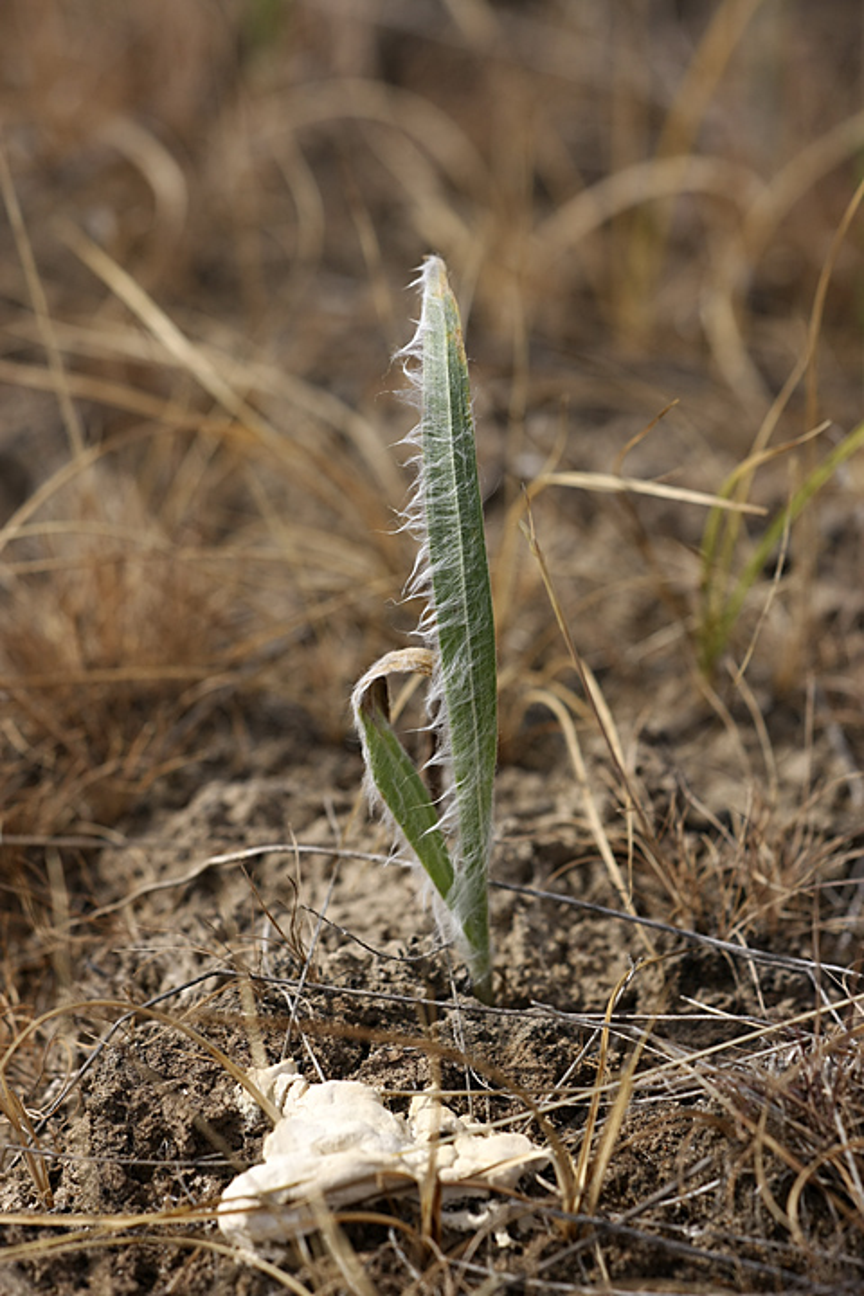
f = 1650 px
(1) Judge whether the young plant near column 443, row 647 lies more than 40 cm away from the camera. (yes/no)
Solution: No
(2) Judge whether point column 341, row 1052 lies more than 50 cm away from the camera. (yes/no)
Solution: No
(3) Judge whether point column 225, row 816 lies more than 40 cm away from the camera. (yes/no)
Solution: No
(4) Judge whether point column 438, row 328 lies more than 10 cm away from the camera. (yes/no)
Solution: Yes
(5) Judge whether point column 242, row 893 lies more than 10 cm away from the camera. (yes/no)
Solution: Yes
